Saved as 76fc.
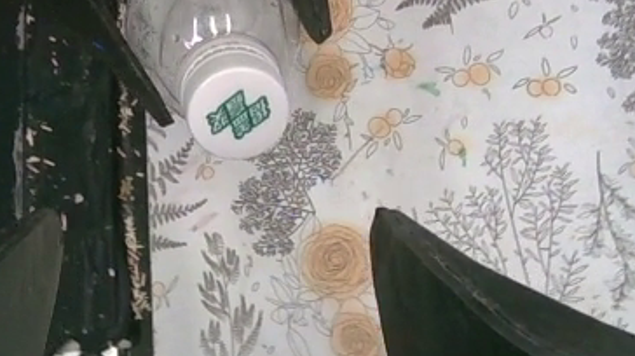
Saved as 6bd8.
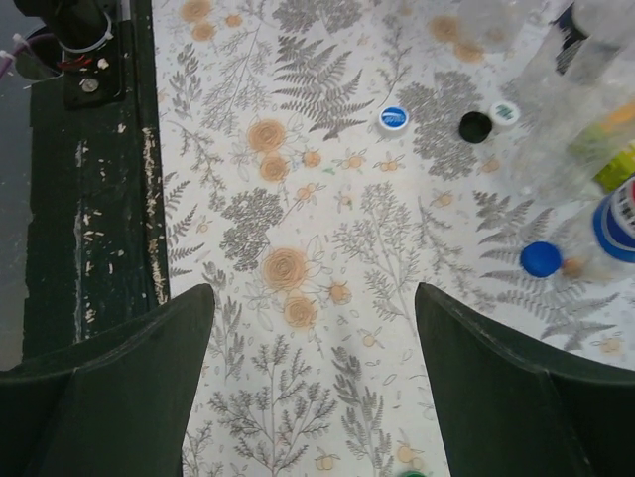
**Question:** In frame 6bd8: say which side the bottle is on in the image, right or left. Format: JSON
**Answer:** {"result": "right"}

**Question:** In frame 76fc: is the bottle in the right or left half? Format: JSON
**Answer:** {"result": "left"}

